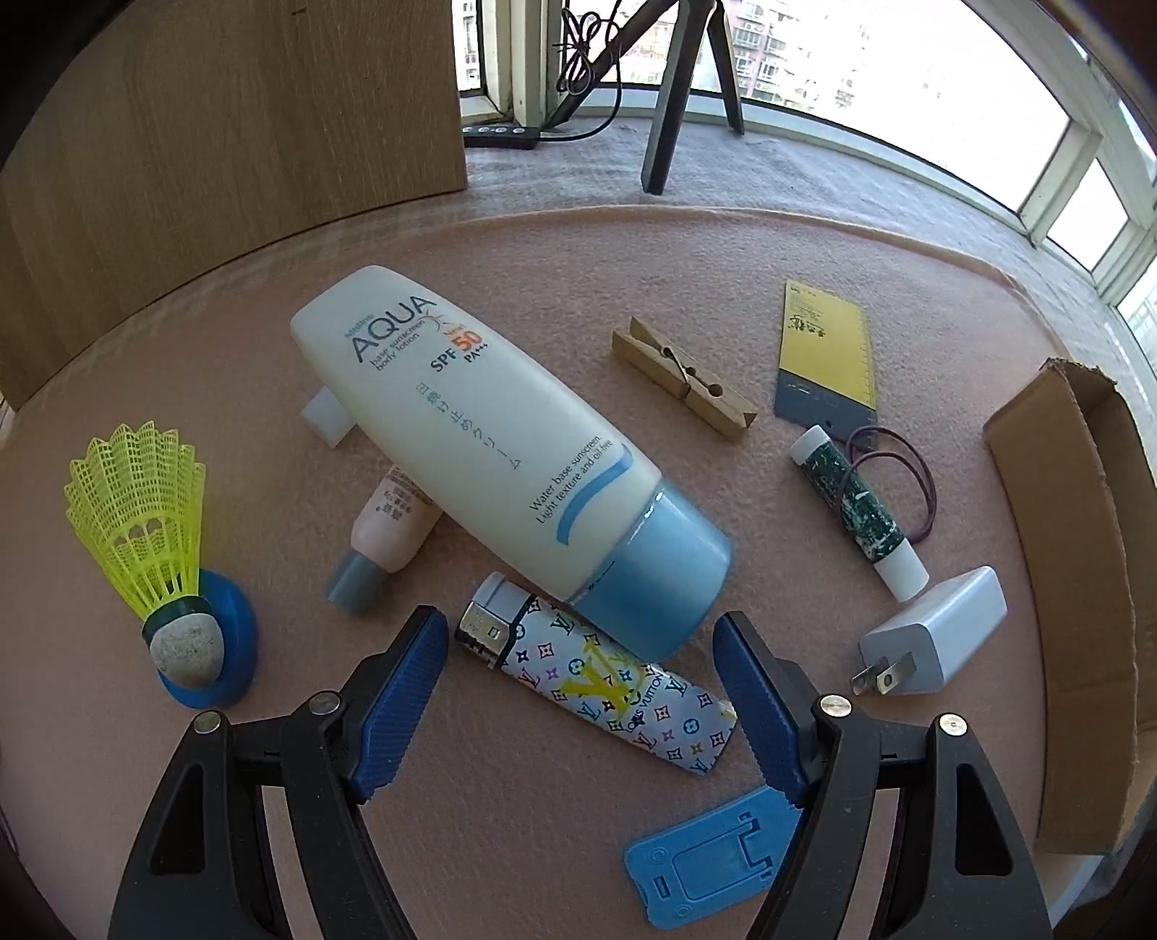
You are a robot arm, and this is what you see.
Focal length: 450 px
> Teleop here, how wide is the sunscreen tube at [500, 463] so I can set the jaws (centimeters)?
The sunscreen tube at [500, 463]: about 4.5 cm.
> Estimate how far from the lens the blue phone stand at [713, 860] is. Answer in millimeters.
Its depth is about 93 mm.
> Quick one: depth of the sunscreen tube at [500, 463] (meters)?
I'd say 0.101 m.
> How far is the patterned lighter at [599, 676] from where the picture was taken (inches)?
It's about 4.3 in away.
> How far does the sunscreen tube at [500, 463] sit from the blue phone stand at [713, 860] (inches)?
About 5.1 in apart.
